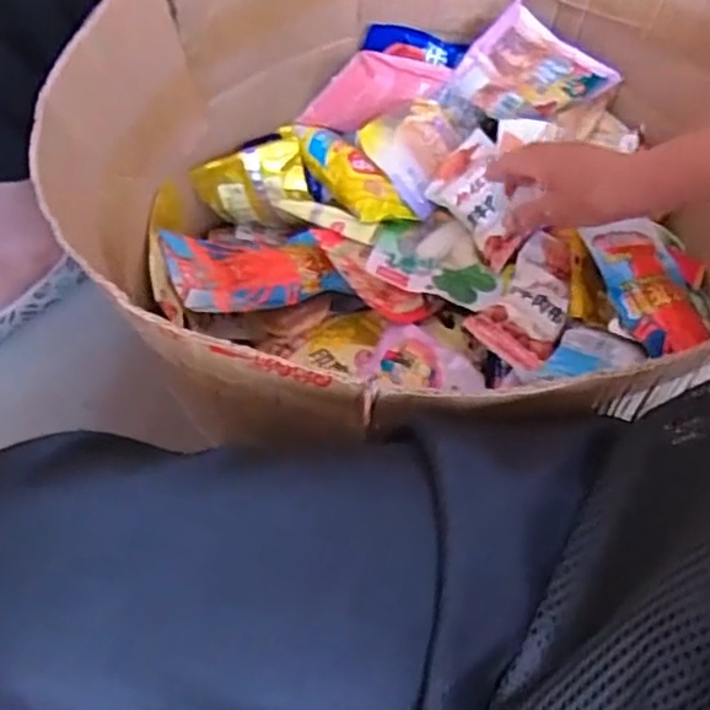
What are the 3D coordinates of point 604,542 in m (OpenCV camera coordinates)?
(0.094, 0.070, 0.284)

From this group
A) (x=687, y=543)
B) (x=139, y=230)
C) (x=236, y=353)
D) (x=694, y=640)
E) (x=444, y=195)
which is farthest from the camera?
(x=444, y=195)

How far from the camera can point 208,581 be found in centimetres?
26.0

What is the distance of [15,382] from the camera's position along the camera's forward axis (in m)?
0.837

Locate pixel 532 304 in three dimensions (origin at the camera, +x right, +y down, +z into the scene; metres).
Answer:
(0.141, -0.041, 0.604)

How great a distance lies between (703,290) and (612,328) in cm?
12.8

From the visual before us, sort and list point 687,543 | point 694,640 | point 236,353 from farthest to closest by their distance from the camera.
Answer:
point 236,353, point 687,543, point 694,640

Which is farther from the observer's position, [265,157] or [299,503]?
[265,157]

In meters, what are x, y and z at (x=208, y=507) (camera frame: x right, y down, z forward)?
(-0.052, 0.055, 0.271)

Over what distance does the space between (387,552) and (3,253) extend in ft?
2.115

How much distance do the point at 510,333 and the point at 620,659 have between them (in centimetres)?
37.4

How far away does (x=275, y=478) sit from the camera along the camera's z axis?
28.2cm

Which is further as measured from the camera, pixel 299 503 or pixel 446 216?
pixel 446 216

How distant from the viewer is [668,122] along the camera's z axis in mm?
712

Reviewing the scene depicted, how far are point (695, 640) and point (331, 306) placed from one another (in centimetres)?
47.0

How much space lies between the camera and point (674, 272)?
64.9 cm

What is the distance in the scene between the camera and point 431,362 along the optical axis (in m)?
0.617

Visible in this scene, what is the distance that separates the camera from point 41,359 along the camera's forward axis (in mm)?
844

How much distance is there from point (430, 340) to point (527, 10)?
0.298 meters

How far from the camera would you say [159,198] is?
24.64 inches

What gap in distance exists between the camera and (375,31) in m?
0.701

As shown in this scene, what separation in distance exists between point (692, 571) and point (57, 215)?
36.1 cm
